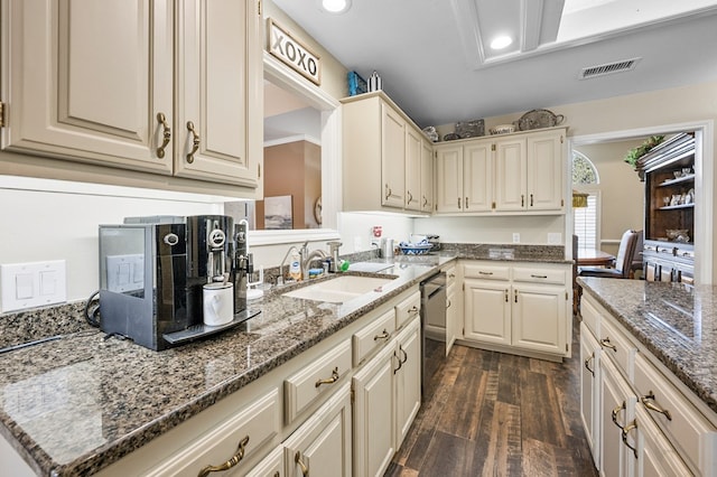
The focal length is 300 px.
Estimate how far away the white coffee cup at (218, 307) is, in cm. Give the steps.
Opposite edges: (218, 281), (218, 326)
Real span ≈ 13.0 cm
Span in pixels = 326 − 281 = 45 px
Distance = focal length × real span ÷ span in pixels = 300 × 13.0 ÷ 45 = 86.7 cm
